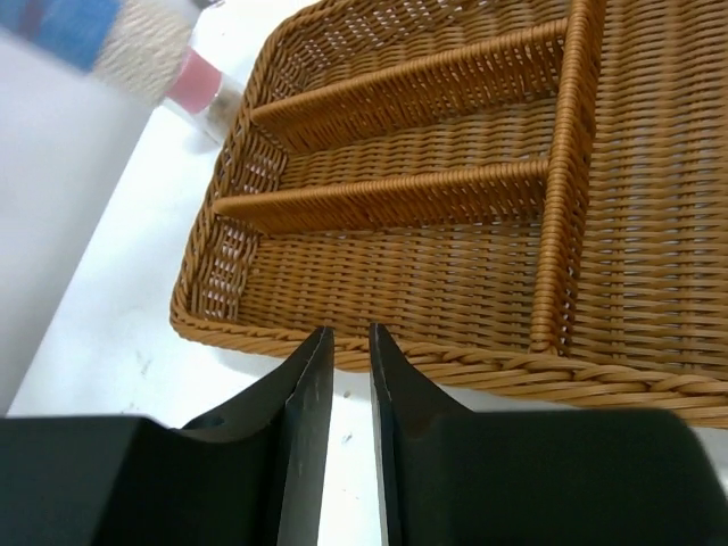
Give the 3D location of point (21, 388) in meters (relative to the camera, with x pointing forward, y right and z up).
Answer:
(0.591, -0.461, -0.149)

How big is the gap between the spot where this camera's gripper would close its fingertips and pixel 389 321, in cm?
13.4

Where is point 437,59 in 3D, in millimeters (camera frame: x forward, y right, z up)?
(269, 43, 131)

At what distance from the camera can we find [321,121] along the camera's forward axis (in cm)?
35.0

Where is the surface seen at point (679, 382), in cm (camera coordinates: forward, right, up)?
(14.6, 10.3, -3.5)

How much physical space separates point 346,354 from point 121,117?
679 millimetres

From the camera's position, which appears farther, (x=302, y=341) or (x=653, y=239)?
(x=653, y=239)

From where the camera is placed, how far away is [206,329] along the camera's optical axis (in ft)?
0.98

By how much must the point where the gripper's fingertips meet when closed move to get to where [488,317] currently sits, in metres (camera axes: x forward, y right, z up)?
(0.099, 0.073, -0.003)

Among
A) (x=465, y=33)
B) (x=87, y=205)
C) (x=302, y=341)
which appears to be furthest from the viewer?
(x=87, y=205)

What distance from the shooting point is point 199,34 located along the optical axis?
687 millimetres

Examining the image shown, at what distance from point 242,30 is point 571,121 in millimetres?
542

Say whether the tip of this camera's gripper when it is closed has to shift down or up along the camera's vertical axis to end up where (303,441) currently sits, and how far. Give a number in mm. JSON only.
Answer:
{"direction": "down", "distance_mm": 17}

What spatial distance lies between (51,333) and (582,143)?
2.191ft

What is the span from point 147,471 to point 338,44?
42.2 centimetres

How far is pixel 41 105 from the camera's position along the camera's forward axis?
62.3 centimetres

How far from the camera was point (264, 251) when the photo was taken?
37.3 cm

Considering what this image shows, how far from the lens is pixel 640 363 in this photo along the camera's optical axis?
0.20 m

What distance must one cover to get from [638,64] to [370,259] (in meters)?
0.19

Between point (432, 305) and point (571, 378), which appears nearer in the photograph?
point (571, 378)

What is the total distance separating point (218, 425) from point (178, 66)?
383mm

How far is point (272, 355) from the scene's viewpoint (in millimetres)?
259

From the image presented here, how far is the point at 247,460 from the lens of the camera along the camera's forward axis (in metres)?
0.06

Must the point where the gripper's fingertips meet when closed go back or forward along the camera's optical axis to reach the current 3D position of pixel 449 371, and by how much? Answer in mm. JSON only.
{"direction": "forward", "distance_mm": 41}

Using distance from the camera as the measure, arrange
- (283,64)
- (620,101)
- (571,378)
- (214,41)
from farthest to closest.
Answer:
(214,41)
(283,64)
(620,101)
(571,378)

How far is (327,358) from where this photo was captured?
0.13 meters

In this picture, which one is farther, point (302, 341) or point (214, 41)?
point (214, 41)
